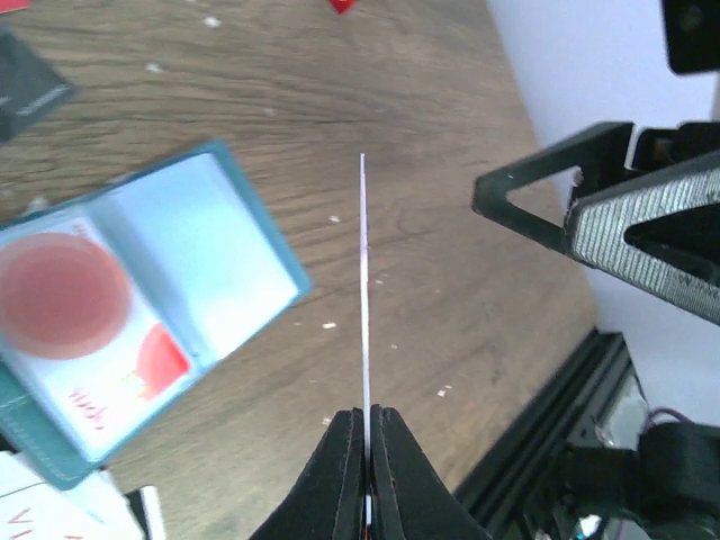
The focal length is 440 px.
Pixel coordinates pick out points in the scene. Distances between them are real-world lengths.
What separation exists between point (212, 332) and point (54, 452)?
0.262 ft

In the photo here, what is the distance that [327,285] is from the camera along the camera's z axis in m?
0.301

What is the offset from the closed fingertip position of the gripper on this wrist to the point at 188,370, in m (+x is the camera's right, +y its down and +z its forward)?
(-0.086, 0.012, 0.118)

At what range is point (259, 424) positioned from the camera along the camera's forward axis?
24.3cm

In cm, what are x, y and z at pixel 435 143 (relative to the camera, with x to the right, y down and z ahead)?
(7.1, -13.1, 44.1)

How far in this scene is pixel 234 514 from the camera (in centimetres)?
22.2

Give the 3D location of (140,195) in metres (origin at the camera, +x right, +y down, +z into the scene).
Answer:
(-0.109, -0.038, 0.213)

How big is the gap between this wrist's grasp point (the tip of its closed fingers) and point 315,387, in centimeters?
18.5

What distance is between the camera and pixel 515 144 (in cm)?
57.5

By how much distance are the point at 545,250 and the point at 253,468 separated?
452 millimetres

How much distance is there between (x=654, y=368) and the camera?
0.658 meters

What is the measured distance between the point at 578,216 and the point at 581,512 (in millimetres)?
414

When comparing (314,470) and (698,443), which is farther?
(698,443)

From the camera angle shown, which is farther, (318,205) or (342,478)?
(318,205)

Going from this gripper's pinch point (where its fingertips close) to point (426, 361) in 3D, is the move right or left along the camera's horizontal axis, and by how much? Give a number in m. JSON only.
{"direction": "right", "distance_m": 0.049}

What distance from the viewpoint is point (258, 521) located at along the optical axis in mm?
229

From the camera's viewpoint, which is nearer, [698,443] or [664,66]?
[698,443]

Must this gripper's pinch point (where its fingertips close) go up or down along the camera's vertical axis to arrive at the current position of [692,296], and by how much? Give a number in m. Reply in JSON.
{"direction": "up", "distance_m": 0.028}

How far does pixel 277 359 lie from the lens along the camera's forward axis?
0.854 ft

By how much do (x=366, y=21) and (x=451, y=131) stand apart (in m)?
0.137

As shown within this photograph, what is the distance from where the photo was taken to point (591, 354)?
579 mm

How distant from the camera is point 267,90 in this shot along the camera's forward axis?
305mm

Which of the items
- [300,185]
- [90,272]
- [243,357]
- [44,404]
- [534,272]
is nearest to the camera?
[44,404]

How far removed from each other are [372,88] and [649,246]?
0.284m

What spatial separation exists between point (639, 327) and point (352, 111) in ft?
1.833

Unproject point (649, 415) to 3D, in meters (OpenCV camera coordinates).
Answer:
(0.431, 0.214, 0.658)

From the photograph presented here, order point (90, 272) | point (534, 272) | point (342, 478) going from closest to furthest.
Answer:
point (342, 478) < point (90, 272) < point (534, 272)
